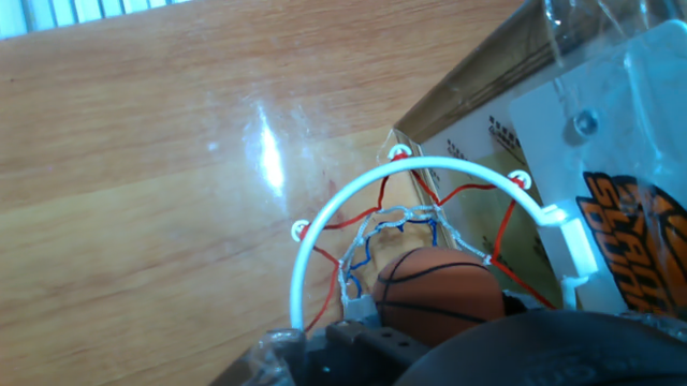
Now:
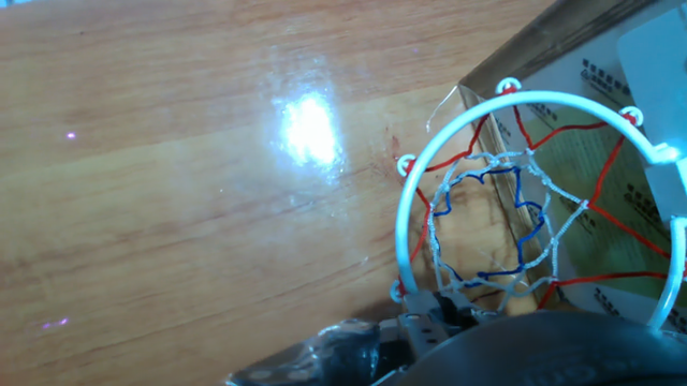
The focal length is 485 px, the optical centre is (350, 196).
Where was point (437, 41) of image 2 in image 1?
[372, 86]
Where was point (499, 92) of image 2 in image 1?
[391, 158]
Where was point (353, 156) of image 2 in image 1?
[290, 200]
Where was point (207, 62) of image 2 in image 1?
[141, 110]
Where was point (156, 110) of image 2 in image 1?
[87, 159]
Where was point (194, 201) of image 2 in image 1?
[127, 250]
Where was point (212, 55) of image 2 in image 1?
[145, 102]
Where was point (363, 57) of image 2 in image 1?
[299, 102]
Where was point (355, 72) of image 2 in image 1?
[291, 117]
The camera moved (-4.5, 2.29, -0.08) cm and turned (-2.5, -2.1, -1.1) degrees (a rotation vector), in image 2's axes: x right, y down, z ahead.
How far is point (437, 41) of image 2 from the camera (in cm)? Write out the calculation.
In image 1: (372, 86)
Lens distortion: small
Without the rotation = (372, 86) rotated by (2.5, 2.1, 1.1) degrees = (393, 64)
Parallax in x = 393 - 437 = -44 px
Pixels from centre = 393 - 350 = 43 px
Depth = (focal length · move right - pixels from centre · move ahead) / parallax = (485 · (-4.5) - 43 · (-0.08)) / (-44) = (-2182.5 - (-3.44)) / (-44) = -2179.06 / (-44) = 49.5 cm
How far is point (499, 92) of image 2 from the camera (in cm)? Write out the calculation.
In image 1: (391, 158)
Lens distortion: small
Without the rotation = (391, 158) rotated by (2.5, 2.1, 1.1) degrees = (410, 137)
Parallax in x = 410 - 499 = -89 px
Pixels from centre = 410 - 350 = 60 px
Depth = (focal length · move right - pixels from centre · move ahead) / parallax = (485 · (-4.5) - 60 · (-0.08)) / (-89) = (-2182.5 - (-4.8)) / (-89) = -2177.7 / (-89) = 24.5 cm
